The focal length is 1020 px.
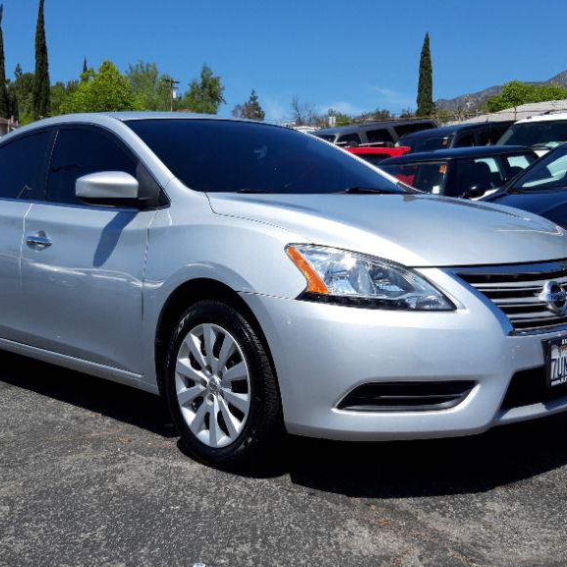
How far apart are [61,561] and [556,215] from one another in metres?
5.50

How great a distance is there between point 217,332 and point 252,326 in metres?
0.21

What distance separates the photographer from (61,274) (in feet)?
16.8

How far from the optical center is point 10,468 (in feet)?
14.5

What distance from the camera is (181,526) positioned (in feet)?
11.9

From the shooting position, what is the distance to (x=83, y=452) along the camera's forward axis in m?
4.64

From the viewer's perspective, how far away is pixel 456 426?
12.5 ft

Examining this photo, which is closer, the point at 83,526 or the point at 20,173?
the point at 83,526

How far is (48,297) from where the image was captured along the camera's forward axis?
525cm

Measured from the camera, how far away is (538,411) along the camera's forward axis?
3.99 m

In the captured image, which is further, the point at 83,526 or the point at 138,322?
the point at 138,322

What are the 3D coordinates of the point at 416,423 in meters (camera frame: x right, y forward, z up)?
(0.49, 3.80, -0.52)

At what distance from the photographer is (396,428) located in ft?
12.5

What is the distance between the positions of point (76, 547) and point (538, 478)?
73.7 inches

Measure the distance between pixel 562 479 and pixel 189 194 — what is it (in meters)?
2.00

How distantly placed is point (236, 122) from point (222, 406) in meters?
1.97

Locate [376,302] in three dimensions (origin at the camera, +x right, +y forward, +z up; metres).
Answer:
(0.35, 3.78, -0.07)

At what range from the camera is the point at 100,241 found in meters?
4.91

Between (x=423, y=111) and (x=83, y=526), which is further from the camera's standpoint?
(x=423, y=111)

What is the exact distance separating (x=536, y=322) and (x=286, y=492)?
1.18 m

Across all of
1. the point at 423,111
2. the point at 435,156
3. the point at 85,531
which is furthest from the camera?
the point at 423,111

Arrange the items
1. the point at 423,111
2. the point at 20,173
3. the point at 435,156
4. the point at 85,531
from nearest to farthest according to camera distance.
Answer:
the point at 85,531 → the point at 20,173 → the point at 435,156 → the point at 423,111

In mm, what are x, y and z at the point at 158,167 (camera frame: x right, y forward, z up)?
(-585, 4772, 543)
